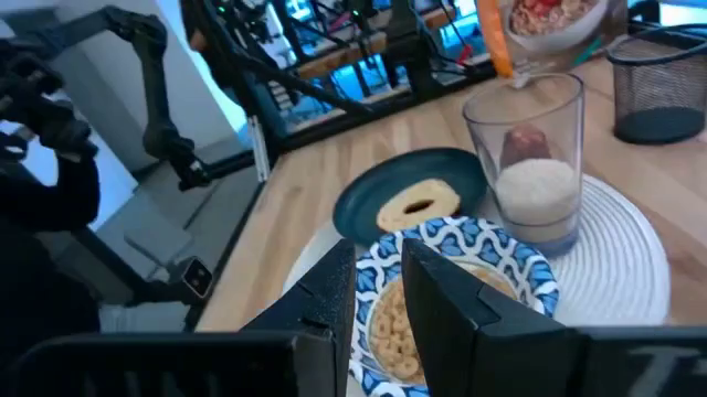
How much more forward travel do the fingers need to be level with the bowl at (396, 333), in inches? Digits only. 5.8
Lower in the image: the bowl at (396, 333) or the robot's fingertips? the bowl at (396, 333)
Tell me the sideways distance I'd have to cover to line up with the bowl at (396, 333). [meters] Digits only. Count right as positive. 0.022
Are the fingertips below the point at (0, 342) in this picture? no
